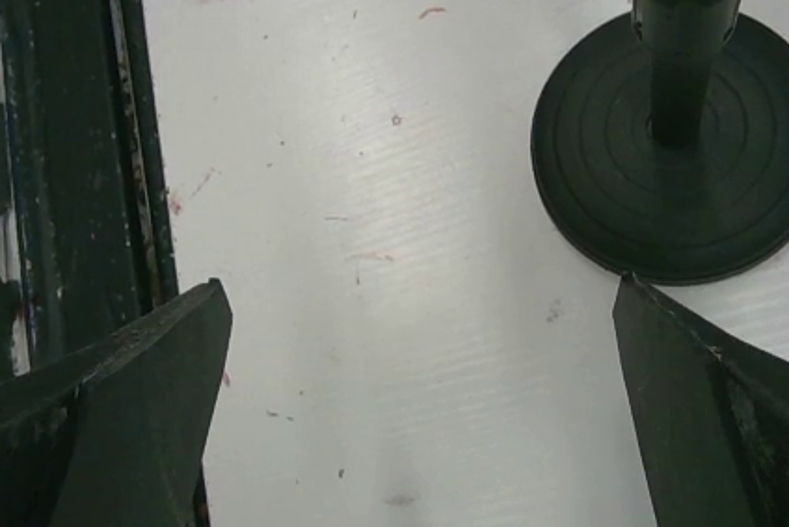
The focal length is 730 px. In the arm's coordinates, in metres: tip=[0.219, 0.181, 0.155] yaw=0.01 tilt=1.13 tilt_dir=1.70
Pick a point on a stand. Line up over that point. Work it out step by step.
Stand: at (682, 121)
Spot straight below the gripper: (526, 342)
Error right in the picture ≈ 0.062 m
Error up in the picture ≈ 0.068 m
Picture right, in the arm's axes = (cos(yaw), sin(yaw)) = (cos(0.01), sin(0.01)) = (1.000, 0.010)
Picture up, in the arm's axes = (-sin(yaw), cos(yaw)) = (-0.010, 1.000)
Move = error right × picture right + error up × picture up = 0.062 × (1.000, 0.010) + 0.068 × (-0.010, 1.000) = (0.061, 0.069) m
Goal = tip + move = (0.219, 0.181) + (0.061, 0.069) = (0.280, 0.250) m
Length of the move = √(0.061² + 0.069²) = 0.092 m
Lined up before moving (within 0.02 m)? 0.092 ≥ 0.02, so no
